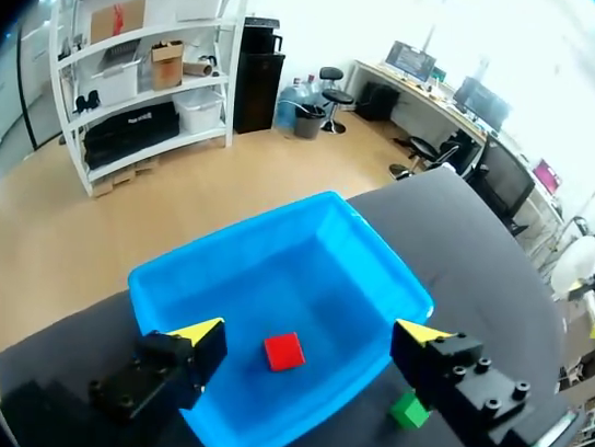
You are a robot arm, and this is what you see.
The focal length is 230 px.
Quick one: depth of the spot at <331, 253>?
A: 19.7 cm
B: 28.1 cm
B
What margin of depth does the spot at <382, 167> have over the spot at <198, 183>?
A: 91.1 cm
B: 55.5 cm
B
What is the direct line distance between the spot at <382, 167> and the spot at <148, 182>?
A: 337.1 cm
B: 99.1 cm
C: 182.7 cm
C
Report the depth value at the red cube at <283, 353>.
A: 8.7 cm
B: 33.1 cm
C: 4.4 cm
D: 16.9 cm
D
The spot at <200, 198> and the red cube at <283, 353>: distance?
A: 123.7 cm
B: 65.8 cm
A
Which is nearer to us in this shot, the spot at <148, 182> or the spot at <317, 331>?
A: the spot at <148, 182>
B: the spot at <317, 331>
B
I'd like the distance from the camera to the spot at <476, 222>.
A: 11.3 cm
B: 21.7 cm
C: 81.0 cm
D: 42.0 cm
D
